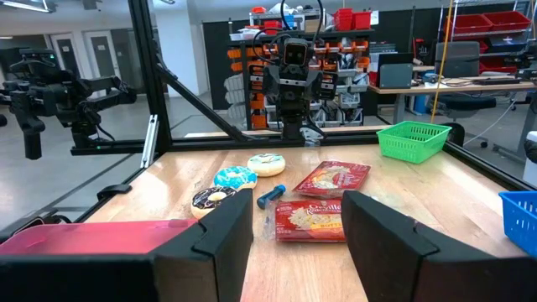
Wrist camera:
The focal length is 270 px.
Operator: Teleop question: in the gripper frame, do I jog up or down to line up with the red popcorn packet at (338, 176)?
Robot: down
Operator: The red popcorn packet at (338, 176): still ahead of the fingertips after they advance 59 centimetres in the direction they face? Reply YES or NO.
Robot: NO
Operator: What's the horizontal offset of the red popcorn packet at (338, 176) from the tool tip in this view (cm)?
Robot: 12.1 right
